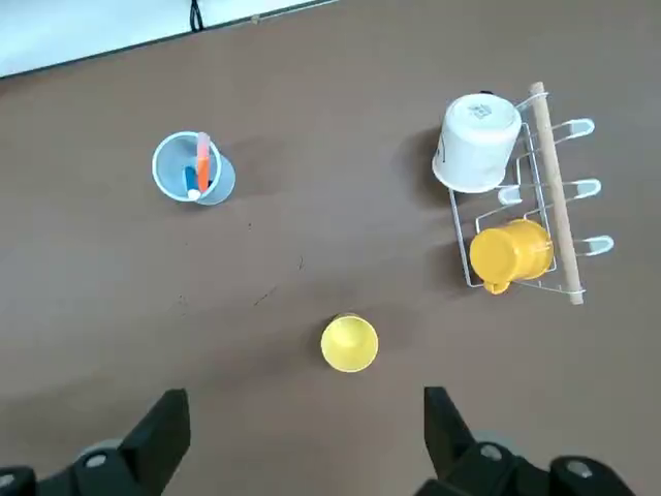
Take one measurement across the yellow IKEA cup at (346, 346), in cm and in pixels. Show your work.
True size ≈ 7.7 cm
Edges: (330, 365), (368, 323)
Apparent size = sqrt((368 - 330)^2 + (365 - 323)^2) = 57 px
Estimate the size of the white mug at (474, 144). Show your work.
True size ≈ 11.9 cm
Edges: (460, 191), (491, 94)
Apparent size = sqrt((491 - 460)^2 + (191 - 94)^2) = 102 px
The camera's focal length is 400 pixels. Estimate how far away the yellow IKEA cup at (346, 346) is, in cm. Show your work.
Depth = focal length * true size / apparent size = 400 * 7.7 / 57 = 54.0 cm
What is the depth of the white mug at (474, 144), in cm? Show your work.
Depth = focal length * true size / apparent size = 400 * 11.9 / 102 = 46.7 cm
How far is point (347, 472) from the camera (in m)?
0.624
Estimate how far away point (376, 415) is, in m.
0.621
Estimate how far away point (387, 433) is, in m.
0.621
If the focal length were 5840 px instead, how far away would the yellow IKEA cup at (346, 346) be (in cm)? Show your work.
Depth = focal length * true size / apparent size = 5840 * 7.7 / 57 = 788.9 cm
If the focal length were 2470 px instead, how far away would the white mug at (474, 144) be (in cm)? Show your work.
Depth = focal length * true size / apparent size = 2470 * 11.9 / 102 = 288.2 cm
